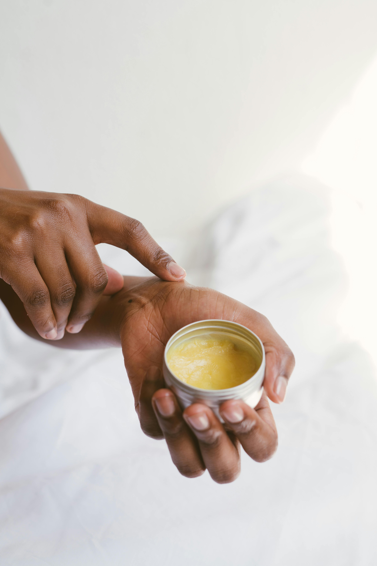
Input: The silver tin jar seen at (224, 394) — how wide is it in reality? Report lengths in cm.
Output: 6.8 centimeters
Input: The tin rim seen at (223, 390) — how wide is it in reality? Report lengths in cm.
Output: 6.2 centimeters
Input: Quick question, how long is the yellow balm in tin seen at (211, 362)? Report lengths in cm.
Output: 6.5 centimeters
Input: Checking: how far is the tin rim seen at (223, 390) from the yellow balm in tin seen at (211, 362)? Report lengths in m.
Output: 0.056 meters
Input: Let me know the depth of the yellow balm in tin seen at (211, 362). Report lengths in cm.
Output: 37.7 centimeters
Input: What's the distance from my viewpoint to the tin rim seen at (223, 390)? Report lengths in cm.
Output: 32.1 centimeters
